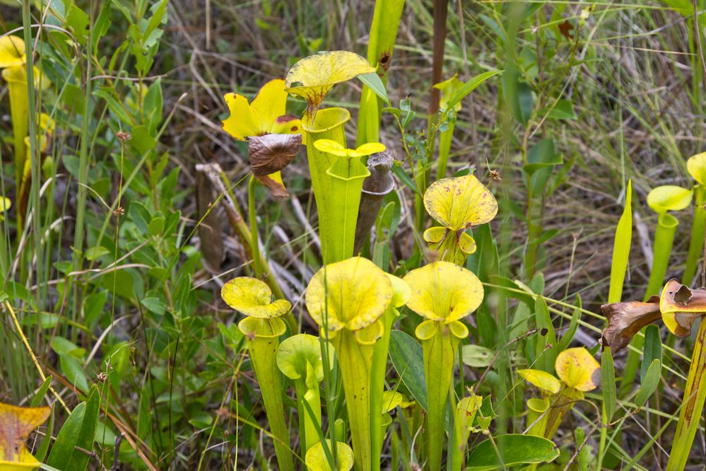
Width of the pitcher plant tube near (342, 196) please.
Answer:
The real width of the pitcher plant tube near (342, 196) is roughly 4.0 cm.
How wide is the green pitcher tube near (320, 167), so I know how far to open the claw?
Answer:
Width-wise, the green pitcher tube near (320, 167) comes in at 5.6 cm.
